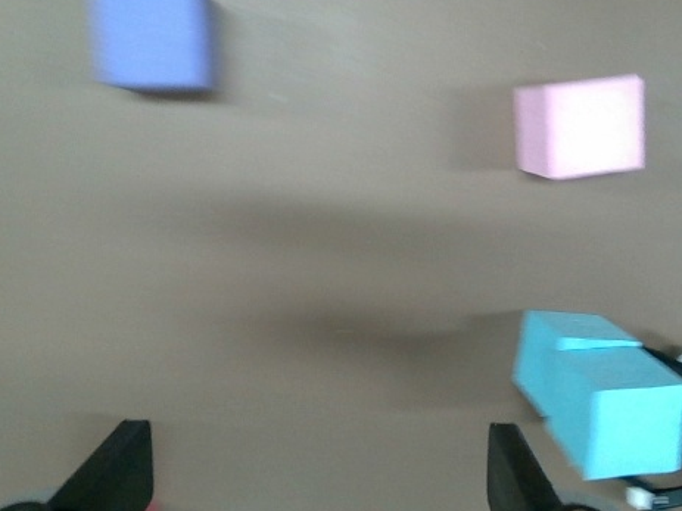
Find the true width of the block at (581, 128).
0.085 meters
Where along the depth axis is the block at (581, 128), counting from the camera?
0.371 meters
